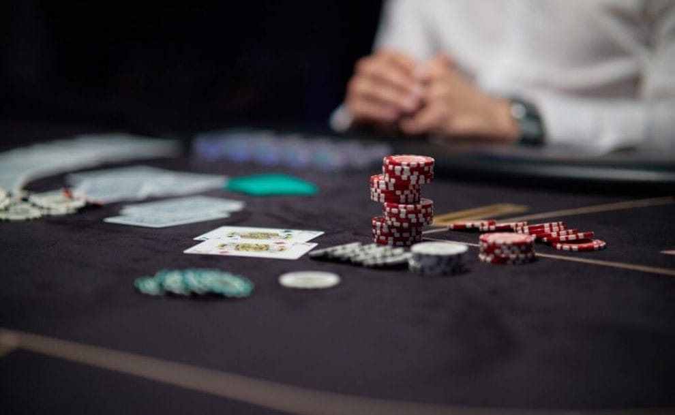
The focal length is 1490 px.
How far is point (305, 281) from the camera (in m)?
1.033
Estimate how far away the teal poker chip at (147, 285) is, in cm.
101.8
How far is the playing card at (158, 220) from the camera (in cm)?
124.9
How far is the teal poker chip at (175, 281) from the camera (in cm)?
101.4
